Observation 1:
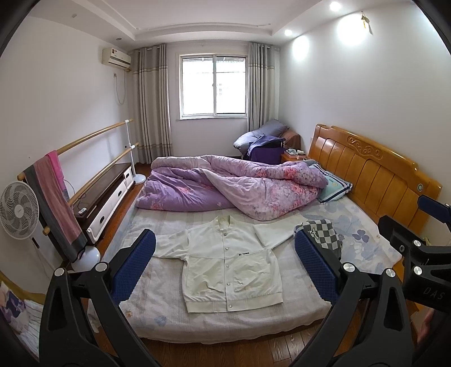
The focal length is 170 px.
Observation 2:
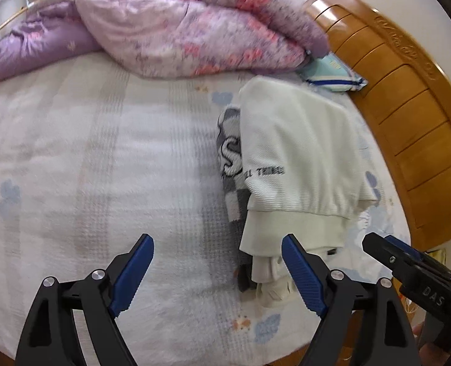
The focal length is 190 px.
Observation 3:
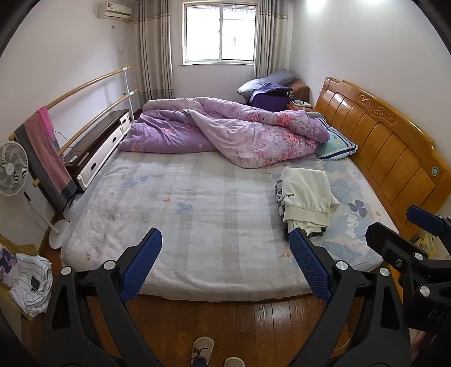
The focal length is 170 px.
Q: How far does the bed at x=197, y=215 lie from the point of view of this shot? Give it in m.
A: 0.83 m
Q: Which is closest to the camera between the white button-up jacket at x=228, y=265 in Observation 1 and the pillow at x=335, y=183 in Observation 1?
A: the white button-up jacket
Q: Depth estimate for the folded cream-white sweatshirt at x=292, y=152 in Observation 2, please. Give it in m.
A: 0.28 m
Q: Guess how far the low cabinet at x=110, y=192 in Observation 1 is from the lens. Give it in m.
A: 1.91 m
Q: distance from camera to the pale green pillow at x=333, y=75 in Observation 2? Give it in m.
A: 0.69 m
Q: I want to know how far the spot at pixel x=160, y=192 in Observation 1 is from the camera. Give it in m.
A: 1.37 m
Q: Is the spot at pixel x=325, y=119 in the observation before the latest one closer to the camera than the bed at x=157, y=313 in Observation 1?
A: yep
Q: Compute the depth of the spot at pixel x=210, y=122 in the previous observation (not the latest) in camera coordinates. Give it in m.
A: 0.42 m
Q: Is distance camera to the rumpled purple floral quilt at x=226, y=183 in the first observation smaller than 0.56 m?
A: nope
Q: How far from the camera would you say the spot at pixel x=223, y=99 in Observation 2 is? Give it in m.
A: 0.47 m
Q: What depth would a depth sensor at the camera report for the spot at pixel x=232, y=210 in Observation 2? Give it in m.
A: 0.31 m
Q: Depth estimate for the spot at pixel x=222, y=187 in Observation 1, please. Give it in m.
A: 1.38 m
